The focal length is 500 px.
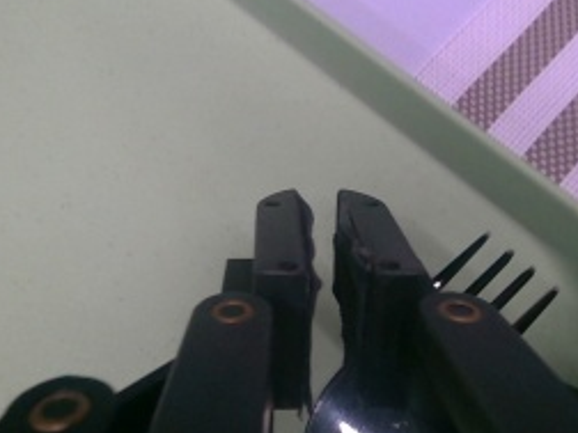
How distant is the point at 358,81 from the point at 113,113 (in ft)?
0.237

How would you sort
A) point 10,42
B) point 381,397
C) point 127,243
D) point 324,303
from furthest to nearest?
point 10,42
point 127,243
point 324,303
point 381,397

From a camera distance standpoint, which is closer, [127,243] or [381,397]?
[381,397]

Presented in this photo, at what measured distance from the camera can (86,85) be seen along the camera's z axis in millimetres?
149

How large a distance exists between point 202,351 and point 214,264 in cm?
7.0

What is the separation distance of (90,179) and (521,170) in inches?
4.48

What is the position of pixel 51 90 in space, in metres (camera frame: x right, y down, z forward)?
(-0.073, -0.039, 0.150)

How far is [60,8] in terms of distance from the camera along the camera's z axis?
15.9 cm

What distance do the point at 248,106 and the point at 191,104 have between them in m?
0.017

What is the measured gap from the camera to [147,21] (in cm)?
15.4

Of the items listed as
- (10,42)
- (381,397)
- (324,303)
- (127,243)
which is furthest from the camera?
(10,42)

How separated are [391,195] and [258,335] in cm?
7.7

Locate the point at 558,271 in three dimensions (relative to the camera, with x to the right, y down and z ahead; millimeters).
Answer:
(65, 13, 122)

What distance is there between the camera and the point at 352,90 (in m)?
0.140

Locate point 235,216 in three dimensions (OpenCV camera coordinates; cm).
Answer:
(-1.5, 0.0, 13.4)

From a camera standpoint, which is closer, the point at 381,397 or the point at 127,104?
the point at 381,397

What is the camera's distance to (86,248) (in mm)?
134

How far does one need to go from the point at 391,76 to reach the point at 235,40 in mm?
50

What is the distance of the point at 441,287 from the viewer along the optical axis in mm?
124

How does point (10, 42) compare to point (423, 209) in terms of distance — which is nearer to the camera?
point (423, 209)

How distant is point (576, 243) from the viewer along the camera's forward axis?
0.118m

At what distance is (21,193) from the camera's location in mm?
140

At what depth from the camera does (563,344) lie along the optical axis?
0.118 m
